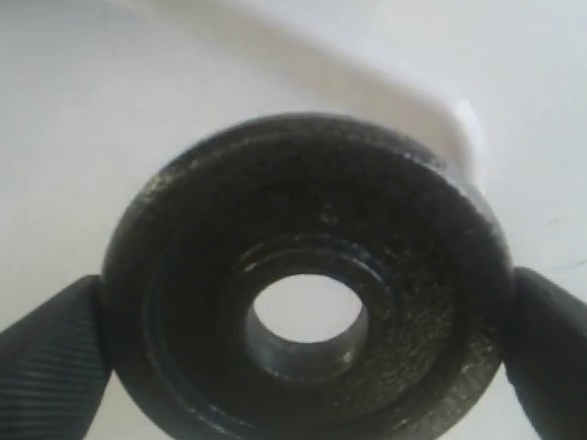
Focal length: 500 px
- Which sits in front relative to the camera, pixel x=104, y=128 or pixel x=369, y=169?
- Looks like pixel x=369, y=169.
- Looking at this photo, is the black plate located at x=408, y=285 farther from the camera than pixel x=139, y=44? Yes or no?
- no
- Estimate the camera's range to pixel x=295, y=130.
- Estimated at 8.8 cm.
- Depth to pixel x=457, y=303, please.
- Its depth is about 9.7 cm.
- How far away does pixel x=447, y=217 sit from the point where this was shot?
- Maybe 9.2 cm.
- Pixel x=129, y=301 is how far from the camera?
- The camera is 9.6 cm from pixel x=129, y=301.
